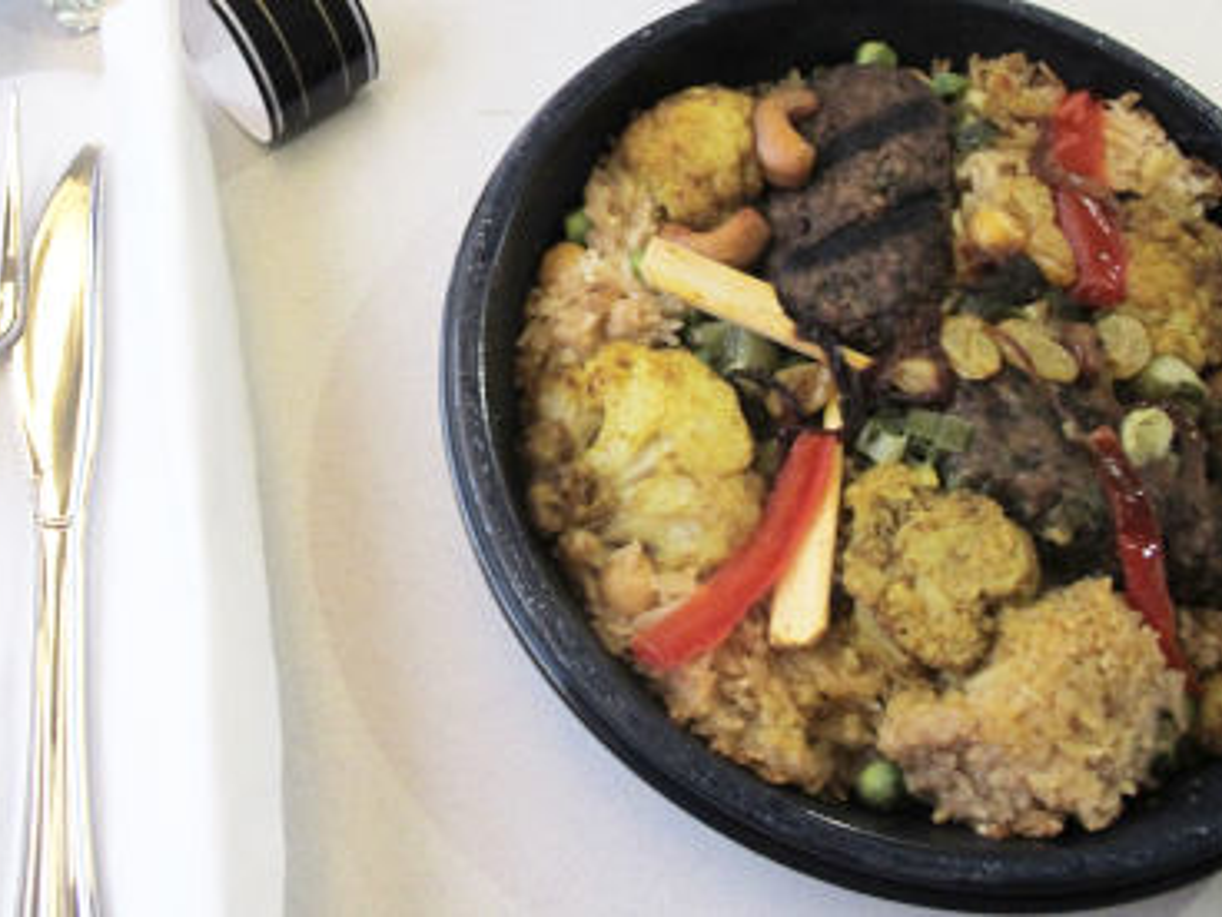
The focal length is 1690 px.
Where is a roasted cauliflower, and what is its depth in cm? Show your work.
Position in the image: (649, 456)
Endpoints: (569, 370), (735, 546)
Apparent span = sqrt((735 - 569)**2 + (546 - 370)**2) = 242 px
Real span ~ 5.1 cm
Distance from the camera = focal length * real span / apparent span = 1690 * 5.1 / 242 = 35.6 cm
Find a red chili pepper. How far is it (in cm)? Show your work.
Position in the image: (1140, 546)
Endpoints: (1100, 426), (1190, 689)
Apparent span = sqrt((1190 - 1100)**2 + (689 - 426)**2) = 278 px
Real span ~ 5.7 cm
Distance from the camera = focal length * real span / apparent span = 1690 * 5.7 / 278 = 34.7 cm
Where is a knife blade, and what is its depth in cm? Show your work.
Position in the image: (64, 340)
Endpoints: (51, 519), (81, 151)
Apparent span = sqrt((81 - 51)**2 + (519 - 151)**2) = 369 px
Real span ~ 8.2 cm
Distance from the camera = focal length * real span / apparent span = 1690 * 8.2 / 369 = 37.6 cm
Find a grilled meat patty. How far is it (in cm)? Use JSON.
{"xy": [1077, 509], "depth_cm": 34.7}
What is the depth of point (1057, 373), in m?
0.369
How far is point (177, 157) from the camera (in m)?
0.392
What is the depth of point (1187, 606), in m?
0.358
